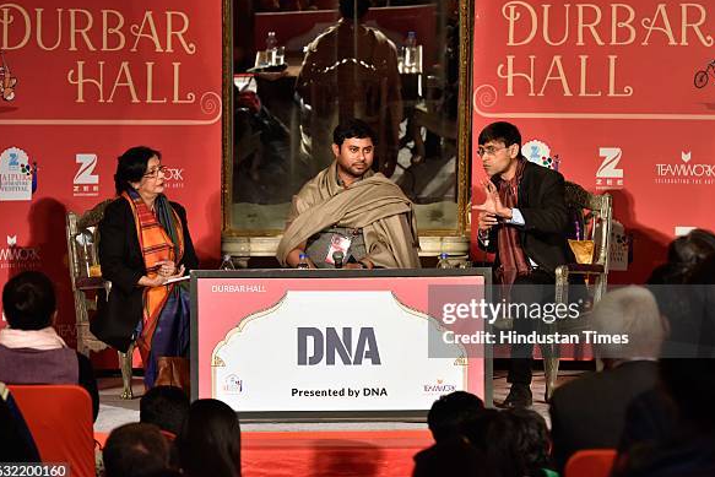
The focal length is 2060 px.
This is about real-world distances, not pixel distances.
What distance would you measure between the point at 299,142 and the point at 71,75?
1.58 metres

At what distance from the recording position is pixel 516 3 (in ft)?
41.6

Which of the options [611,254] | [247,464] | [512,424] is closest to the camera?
[512,424]

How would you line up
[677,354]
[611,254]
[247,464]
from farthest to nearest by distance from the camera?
[611,254], [247,464], [677,354]

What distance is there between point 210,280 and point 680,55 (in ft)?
15.7

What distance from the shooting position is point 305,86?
1331cm

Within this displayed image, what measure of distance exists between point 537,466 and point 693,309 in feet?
3.97

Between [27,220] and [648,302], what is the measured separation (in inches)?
321

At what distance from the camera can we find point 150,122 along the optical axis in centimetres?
1270

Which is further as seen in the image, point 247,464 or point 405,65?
point 405,65

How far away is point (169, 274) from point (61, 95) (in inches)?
125

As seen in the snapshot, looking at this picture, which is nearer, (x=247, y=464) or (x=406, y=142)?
(x=247, y=464)

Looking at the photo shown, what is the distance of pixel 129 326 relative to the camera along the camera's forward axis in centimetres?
986

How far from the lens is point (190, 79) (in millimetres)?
12774

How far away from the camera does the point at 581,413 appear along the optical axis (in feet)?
15.6

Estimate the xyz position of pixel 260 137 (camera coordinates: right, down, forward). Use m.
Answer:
(-0.62, -0.65, 13.27)

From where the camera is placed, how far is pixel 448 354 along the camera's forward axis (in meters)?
8.81

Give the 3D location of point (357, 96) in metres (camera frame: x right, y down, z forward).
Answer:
(0.00, -0.92, 13.31)

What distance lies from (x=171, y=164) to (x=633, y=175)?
9.33 ft

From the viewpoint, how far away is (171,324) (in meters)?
9.71

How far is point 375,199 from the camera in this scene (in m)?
10.1

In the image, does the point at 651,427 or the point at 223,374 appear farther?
the point at 223,374

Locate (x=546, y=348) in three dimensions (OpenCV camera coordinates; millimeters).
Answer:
(957, 559, 10455)
